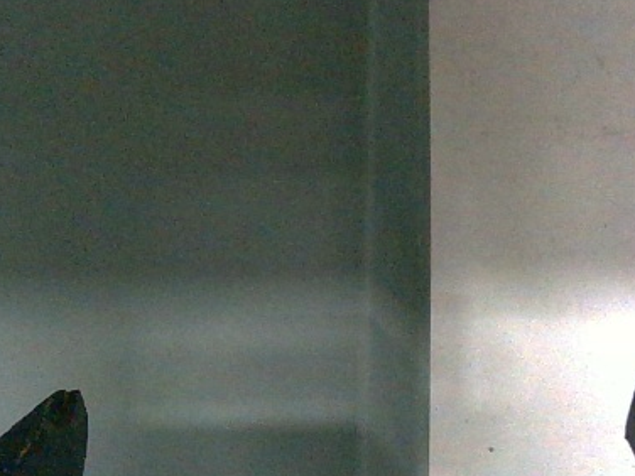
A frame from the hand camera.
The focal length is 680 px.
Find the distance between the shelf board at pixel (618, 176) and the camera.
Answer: approx. 13.2 centimetres
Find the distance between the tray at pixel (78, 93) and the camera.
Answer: approx. 12.9 centimetres
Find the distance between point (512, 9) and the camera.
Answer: approx. 13.9 centimetres
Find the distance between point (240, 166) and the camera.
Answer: approx. 12.6 centimetres
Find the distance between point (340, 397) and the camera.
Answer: approx. 11.6 centimetres
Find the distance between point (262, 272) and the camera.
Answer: approx. 12.0 centimetres
